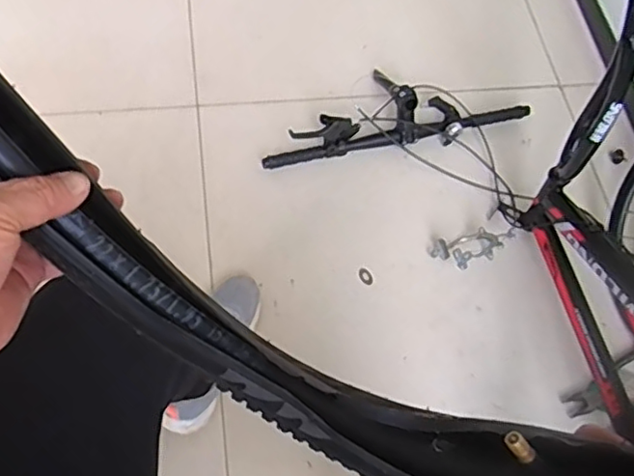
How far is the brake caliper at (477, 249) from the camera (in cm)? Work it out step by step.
Edge pixels: (427, 251), (518, 232)
Physical size: about 16.6 cm
Size in the image = sqrt((518 - 427)^2 + (251 - 232)^2) = 93 px
Focal length: about 620 px
Depth = focal length * physical size / size in the image = 620 * 16.6 / 93 = 110.7 cm
